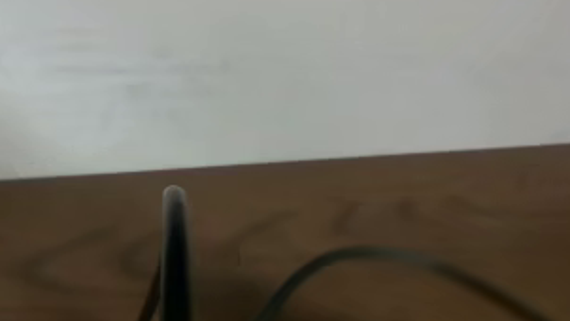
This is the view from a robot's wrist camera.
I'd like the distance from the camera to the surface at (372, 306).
628 millimeters.
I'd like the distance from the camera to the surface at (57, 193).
583 millimeters.
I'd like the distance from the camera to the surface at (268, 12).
533 millimeters.
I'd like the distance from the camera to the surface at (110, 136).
581 millimeters.
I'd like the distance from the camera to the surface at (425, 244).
710 millimeters.
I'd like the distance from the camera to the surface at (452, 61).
681 millimeters.
